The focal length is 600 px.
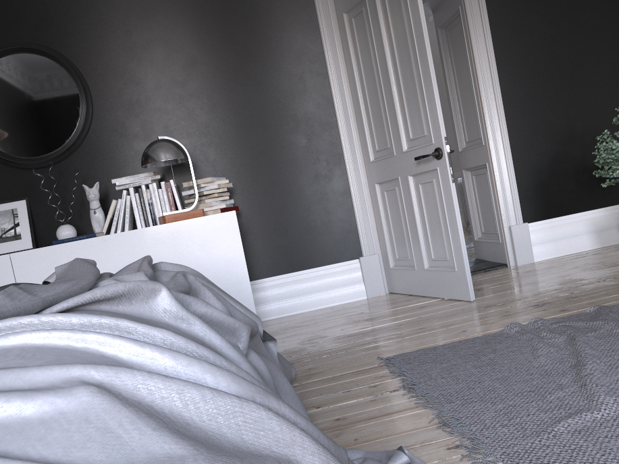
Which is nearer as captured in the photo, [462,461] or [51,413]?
[51,413]

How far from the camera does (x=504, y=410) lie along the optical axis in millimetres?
1996

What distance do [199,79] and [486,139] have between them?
2.38 metres

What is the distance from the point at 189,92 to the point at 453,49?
2408mm

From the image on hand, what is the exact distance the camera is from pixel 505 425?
1875 millimetres

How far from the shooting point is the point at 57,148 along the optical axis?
4.49m

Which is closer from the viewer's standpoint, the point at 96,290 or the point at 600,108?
the point at 96,290

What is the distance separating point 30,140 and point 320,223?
2261mm

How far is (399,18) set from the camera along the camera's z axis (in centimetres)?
406

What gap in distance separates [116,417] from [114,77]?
4.14 meters

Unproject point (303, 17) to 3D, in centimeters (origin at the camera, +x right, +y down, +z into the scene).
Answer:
(-5, -168, 475)

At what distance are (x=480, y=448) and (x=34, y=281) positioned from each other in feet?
10.3

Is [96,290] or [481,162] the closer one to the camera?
[96,290]

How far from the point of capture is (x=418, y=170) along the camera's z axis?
4.14m

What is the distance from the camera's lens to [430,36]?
1027 centimetres

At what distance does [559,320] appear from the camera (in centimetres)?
299

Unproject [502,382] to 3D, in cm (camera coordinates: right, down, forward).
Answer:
(74, 57, 227)

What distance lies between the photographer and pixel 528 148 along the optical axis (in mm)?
5011

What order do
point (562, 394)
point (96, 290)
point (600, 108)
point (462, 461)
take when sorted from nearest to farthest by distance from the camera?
point (96, 290)
point (462, 461)
point (562, 394)
point (600, 108)

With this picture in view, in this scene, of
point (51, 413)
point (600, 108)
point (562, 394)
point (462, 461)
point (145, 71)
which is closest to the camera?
point (51, 413)

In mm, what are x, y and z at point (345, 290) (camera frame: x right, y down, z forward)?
(292, 469, 4784)

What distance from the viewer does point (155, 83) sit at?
4.61 meters

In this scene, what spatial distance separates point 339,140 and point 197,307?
3.21 m
